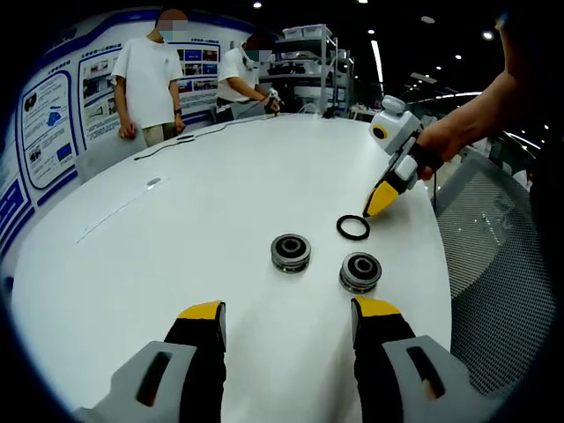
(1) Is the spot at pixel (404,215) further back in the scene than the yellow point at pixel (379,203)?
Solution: yep
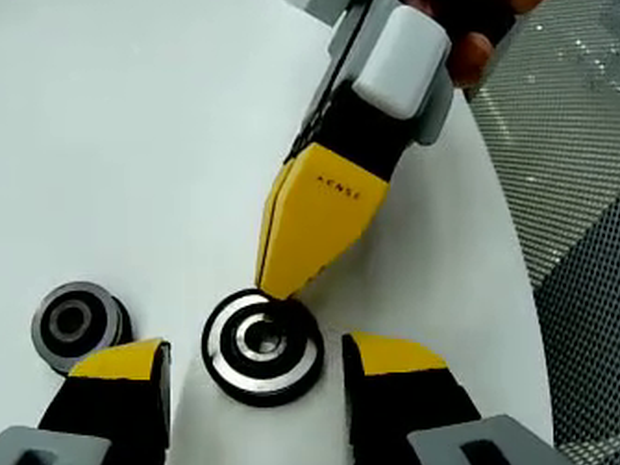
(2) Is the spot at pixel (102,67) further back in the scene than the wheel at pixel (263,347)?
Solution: yep
